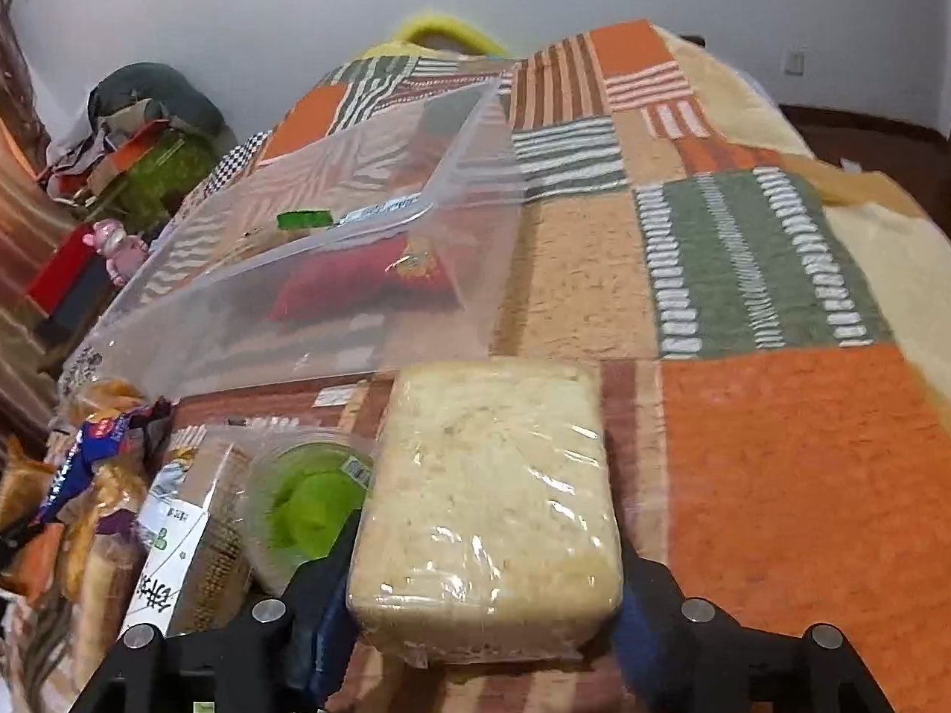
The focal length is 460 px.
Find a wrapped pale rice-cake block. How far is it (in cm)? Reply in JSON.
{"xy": [488, 499], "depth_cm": 9.6}
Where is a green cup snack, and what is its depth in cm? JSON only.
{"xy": [306, 506], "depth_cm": 12.0}
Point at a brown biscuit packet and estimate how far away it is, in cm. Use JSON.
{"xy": [202, 551], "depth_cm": 12.1}
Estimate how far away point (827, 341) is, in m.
0.129
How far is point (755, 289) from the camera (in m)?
0.153
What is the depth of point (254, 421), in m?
0.201
